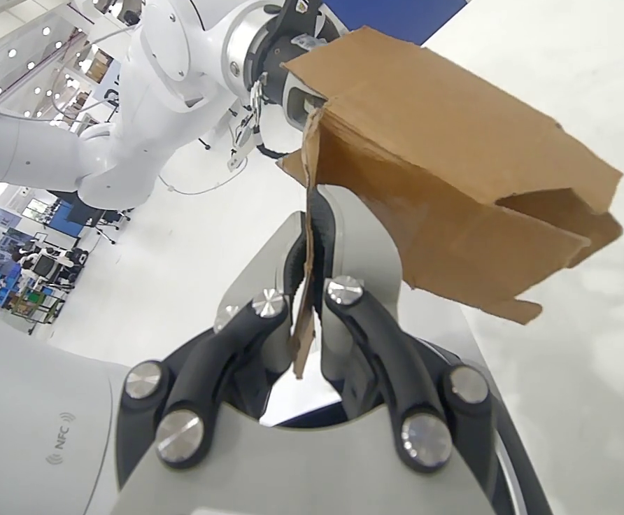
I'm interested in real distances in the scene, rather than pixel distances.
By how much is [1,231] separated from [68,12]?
331.7cm

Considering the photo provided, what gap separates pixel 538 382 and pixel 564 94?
300 mm

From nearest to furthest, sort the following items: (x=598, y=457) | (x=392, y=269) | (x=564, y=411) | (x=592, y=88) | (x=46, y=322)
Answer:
1. (x=392, y=269)
2. (x=598, y=457)
3. (x=564, y=411)
4. (x=592, y=88)
5. (x=46, y=322)

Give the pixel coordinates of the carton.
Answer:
(442, 149)

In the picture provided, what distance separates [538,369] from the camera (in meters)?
0.28

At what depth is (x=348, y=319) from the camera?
8.4 centimetres

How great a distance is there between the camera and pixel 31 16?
12.571 feet

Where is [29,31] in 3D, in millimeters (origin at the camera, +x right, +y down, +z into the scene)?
(-4010, -3171, 3994)

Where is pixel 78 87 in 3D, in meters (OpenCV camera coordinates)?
(-3.543, -2.552, 4.554)

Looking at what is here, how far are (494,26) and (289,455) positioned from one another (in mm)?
614

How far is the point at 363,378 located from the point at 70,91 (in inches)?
247.59

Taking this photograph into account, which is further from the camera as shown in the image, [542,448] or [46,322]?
[46,322]

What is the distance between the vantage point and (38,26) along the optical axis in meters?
4.04

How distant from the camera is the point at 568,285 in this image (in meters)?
0.29

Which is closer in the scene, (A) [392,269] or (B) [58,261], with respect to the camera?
(A) [392,269]

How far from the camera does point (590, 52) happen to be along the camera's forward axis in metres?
0.34

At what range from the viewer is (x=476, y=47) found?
465 mm

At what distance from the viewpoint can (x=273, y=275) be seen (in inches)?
3.91
